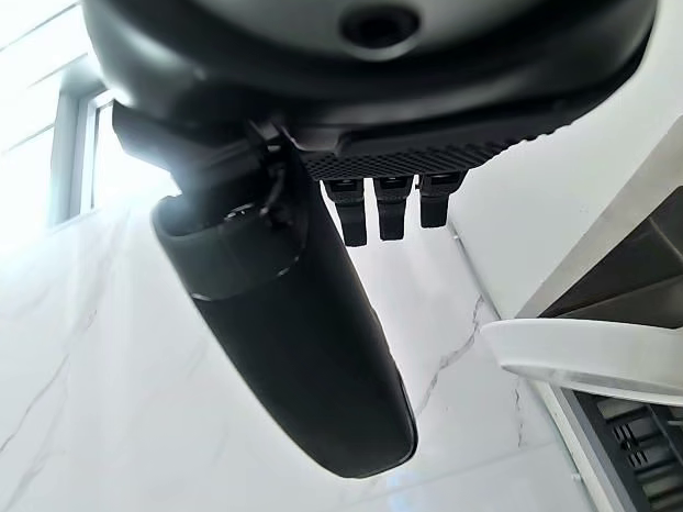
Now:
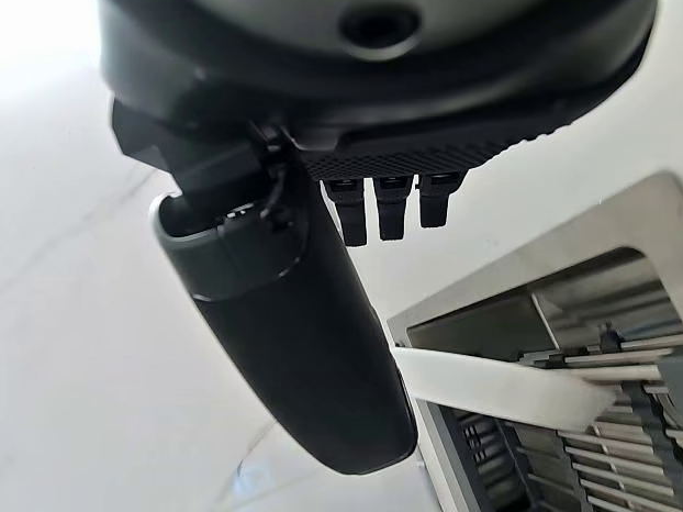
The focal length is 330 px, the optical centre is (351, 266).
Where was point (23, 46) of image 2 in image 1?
hidden
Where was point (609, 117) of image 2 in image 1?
[635, 77]
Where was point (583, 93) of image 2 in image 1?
on the gripper
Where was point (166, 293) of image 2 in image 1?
hidden
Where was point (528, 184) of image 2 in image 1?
[596, 152]
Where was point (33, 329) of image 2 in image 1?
hidden
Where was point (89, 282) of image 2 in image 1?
hidden
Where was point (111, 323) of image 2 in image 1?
hidden
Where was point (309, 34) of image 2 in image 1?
on the gripper
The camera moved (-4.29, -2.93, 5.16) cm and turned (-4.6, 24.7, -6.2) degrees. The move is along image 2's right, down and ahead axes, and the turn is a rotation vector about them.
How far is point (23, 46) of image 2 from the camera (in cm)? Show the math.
Match in image 1: hidden, so can't triangulate
Depth: about 56.9 cm
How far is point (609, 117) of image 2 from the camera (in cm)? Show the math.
Match in image 1: (635, 77)
Lens distortion: small
With the camera's turn undone = (635, 77) rotated by (4.6, -24.7, 6.2) degrees = (467, 108)
Disparity in x = 467 - 609 = -142 px
Pixels from centre = 467 - 351 = 116 px
Depth = (focal length * move right - pixels from centre * move ahead) / disparity = (330 * (-4.29) - 116 * 5.16) / (-142) = (-1415.7 - 598.56) / (-142) = -2014.26 / (-142) = 14.2 cm
